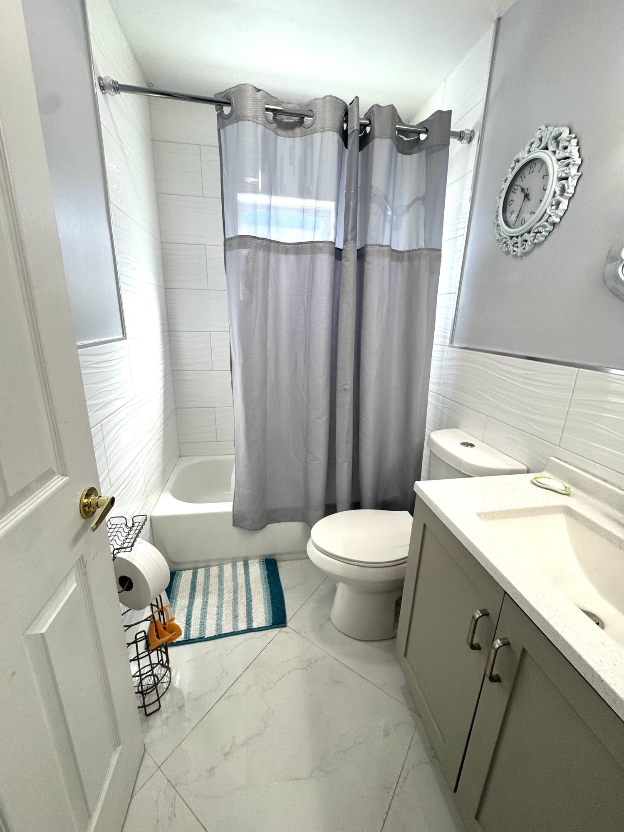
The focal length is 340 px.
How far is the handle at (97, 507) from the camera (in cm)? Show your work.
Edge pixels: (114, 497), (91, 531)
True size ~ 8.6 cm
Apparent size = sqrt((114 - 91)**2 + (531 - 497)**2) = 41 px
Distance = focal length * true size / apparent size = 340 * 8.6 / 41 = 71.3 cm
